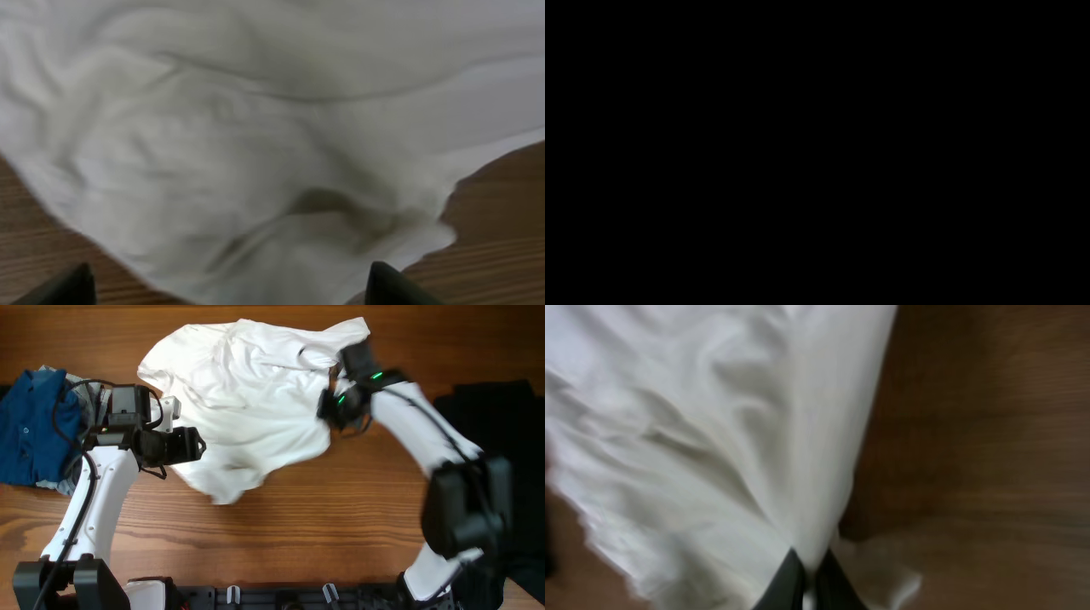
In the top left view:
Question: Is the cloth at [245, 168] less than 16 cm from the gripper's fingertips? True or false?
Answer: True.

